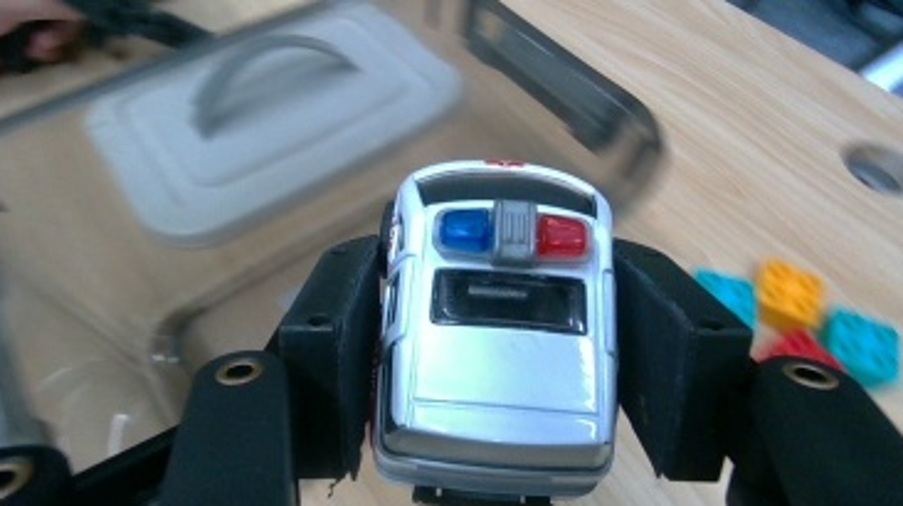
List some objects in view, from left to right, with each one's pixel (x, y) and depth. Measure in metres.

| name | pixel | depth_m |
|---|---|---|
| gray plastic lid | [206, 154] | 0.354 |
| teal toy block | [736, 294] | 0.287 |
| yellow toy block | [788, 297] | 0.288 |
| red toy block | [800, 344] | 0.271 |
| teal toy block | [869, 349] | 0.272 |

